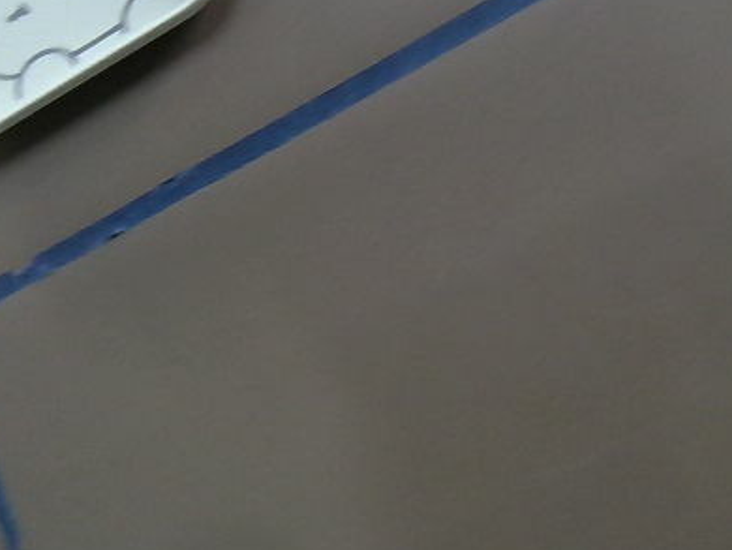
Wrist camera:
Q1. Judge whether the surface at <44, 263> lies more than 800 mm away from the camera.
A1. No.

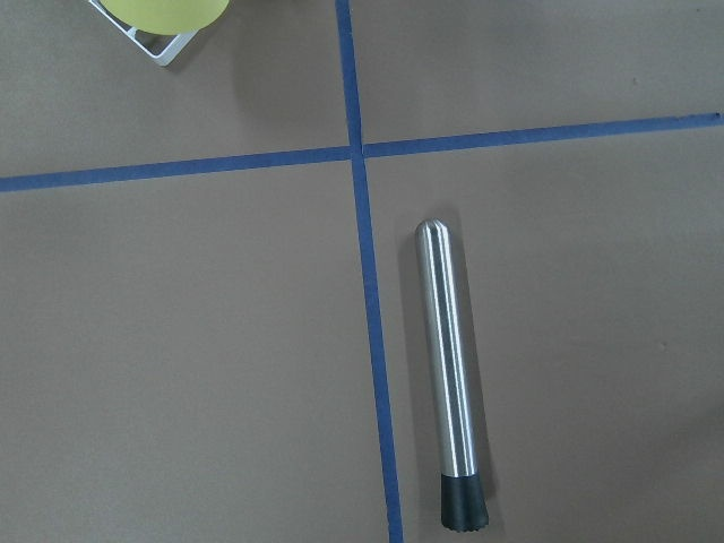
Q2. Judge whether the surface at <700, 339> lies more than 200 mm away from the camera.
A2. Yes.

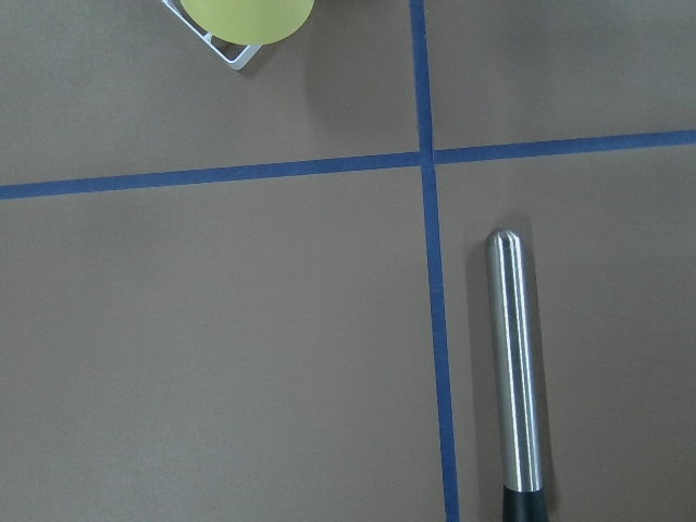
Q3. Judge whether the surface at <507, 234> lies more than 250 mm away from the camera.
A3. Yes.

